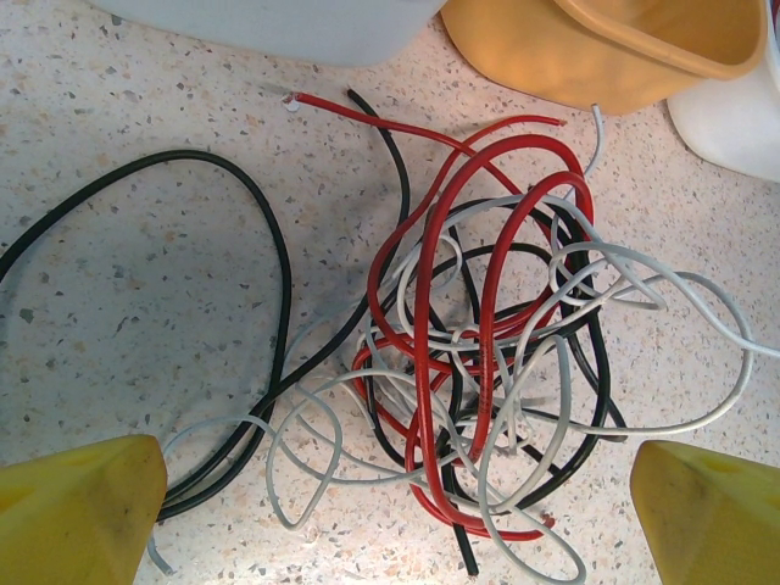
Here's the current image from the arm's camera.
Query: What lateral offset separates the orange plastic tray at pixel (x=609, y=49) from the gripper's fingertips? Tell me briefly.
Result: 3.3 inches to the right, approximately.
Query: How far must the jaws travel forward to reach the level of the orange plastic tray at pixel (x=609, y=49)? Tell me briefly.
Result: I'd say 5.7 inches.
Query: Up or down in my own frame, to aim at the orange plastic tray at pixel (x=609, y=49)? Tell me briefly.
Result: Up in the wrist-cam view.
